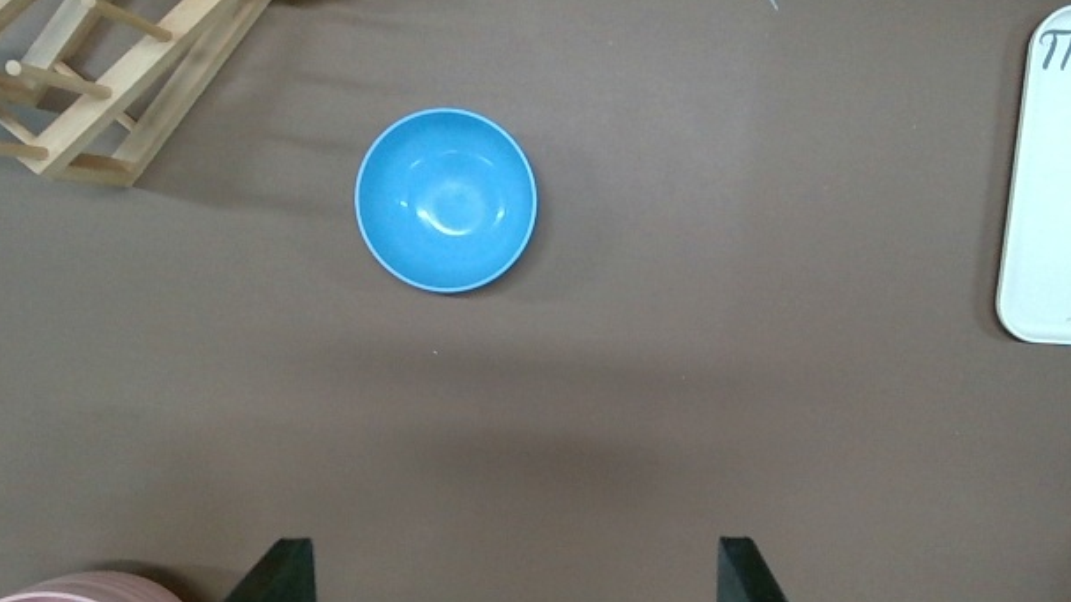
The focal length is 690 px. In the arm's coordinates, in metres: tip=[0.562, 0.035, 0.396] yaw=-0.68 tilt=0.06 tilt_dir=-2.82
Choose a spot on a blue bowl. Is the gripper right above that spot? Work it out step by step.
Blue bowl: at (443, 184)
Where the gripper would land: (564, 303)
Error right in the image ≈ -0.093 m
Error up in the image ≈ 0.098 m
Image right, in the arm's axes = (cos(yaw), sin(yaw)) = (cos(-0.68), sin(-0.68)) = (0.778, -0.629)
Image up, in the arm's axes = (-sin(yaw), cos(yaw)) = (0.629, 0.778)
Move = error right × image right + error up × image up = -0.093 × (0.778, -0.629) + 0.098 × (0.629, 0.778) = (-0.011, 0.135) m
New position = tip + move = (0.562, 0.035) + (-0.011, 0.135) = (0.551, 0.170) m
Length of the move = √((-0.011)² + 0.135²) = 0.135 m
Lined up (within 0.02 m)? 0.135 ≥ 0.02, so no
